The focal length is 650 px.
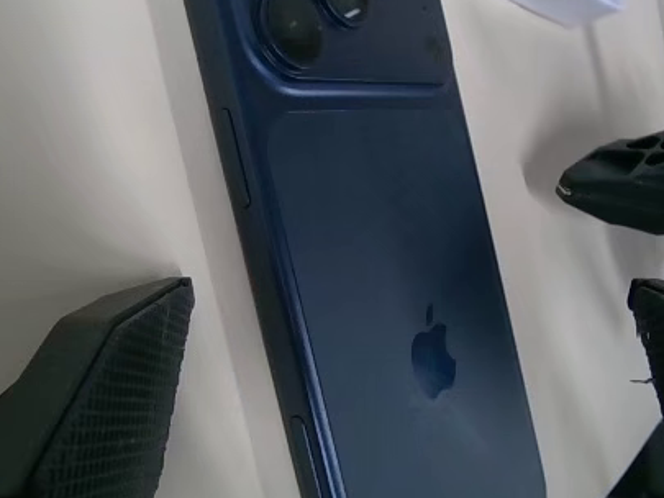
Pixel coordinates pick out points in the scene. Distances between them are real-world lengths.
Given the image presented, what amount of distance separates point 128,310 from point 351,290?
1.89 inches

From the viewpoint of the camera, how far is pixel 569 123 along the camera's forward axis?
231 millimetres

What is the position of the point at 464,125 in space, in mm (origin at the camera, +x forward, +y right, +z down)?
(157, 33, -30)

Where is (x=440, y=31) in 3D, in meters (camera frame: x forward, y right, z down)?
(0.154, 0.026, -0.052)

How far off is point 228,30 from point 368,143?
0.037 m

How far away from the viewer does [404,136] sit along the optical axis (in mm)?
139

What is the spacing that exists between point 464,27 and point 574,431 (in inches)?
5.08

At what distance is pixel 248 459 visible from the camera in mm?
108

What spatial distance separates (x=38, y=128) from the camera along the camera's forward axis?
8.9 centimetres

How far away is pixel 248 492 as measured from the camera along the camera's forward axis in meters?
0.107

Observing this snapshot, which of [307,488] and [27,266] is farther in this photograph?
[307,488]

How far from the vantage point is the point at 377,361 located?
0.398 feet

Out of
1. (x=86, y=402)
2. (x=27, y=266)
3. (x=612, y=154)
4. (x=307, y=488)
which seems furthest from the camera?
(x=612, y=154)

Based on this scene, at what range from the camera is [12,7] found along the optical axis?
8.9 centimetres

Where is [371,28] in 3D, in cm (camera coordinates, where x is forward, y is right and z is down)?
(13.4, 0.8, -4.6)

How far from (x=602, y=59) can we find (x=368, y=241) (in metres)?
0.191

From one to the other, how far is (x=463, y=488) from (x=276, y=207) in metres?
0.075

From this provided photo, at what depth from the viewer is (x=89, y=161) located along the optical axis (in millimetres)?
94

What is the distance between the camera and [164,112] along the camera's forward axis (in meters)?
0.105

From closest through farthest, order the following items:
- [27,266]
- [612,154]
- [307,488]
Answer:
[27,266] → [307,488] → [612,154]

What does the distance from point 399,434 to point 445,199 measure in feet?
0.177
